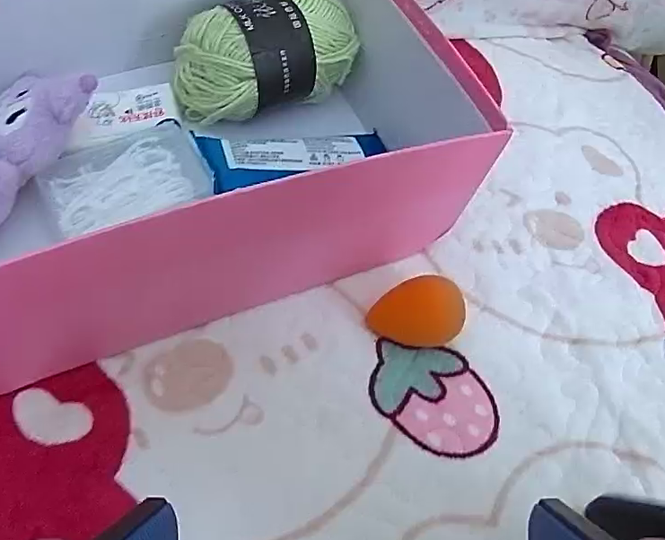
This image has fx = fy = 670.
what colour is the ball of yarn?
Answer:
the ball of yarn is light green.
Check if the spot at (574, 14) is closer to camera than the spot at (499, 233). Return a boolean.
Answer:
false
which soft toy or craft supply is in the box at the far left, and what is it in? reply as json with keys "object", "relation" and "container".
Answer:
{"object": "purple plush toy", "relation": "in", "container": "pink box"}
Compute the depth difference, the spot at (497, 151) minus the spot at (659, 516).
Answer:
Looks like 17.8 cm.
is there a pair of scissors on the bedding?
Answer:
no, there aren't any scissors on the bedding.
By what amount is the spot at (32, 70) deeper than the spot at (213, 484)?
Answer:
8.1 cm behind.
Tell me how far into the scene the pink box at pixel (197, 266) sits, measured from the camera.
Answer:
Approximately 29.7 cm.
